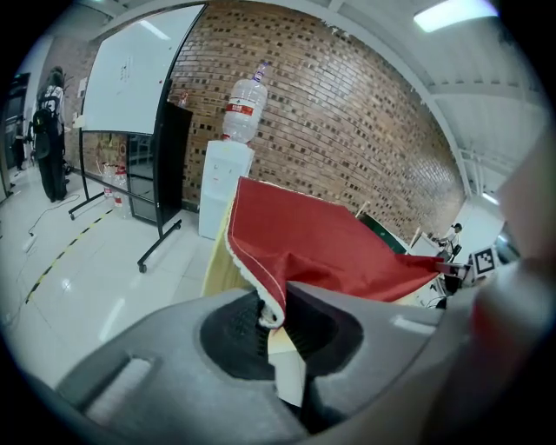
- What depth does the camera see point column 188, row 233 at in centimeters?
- The depth is 111.9cm.
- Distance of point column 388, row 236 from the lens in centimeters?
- It's roughly 113.8cm from the lens.
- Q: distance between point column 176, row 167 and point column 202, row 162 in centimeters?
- Best guess: 25.7cm.
